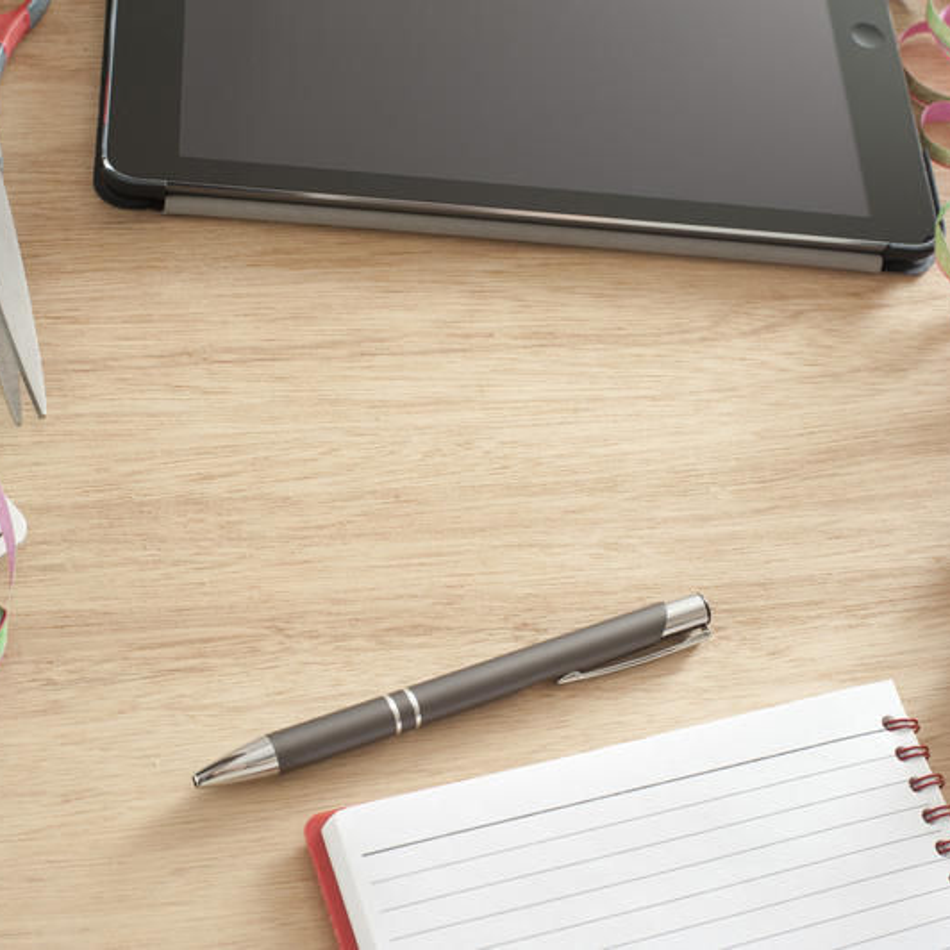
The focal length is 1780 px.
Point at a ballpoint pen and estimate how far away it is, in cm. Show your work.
Position in the image: (472, 688)
Edges: (193, 777), (708, 613)
Size in the image = √((708 - 193)² + (777 - 613)²) = 540 px
Physical size ≈ 14.0 cm
Distance from the camera = focal length · physical size / size in the image = 1780 · 14.0 / 540 = 46.1 cm
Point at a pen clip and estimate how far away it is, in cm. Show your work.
Position in the image: (643, 656)
Edges: (559, 683), (709, 631)
Size in the image = √((709 - 559)² + (683 - 631)²) = 159 px
Physical size ≈ 4.3 cm
Distance from the camera = focal length · physical size / size in the image = 1780 · 4.3 / 159 = 48.1 cm
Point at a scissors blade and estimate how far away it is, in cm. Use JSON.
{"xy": [2, 270], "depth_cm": 49.0}
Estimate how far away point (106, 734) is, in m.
0.442
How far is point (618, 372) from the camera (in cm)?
52.0
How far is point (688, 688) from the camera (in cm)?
47.7
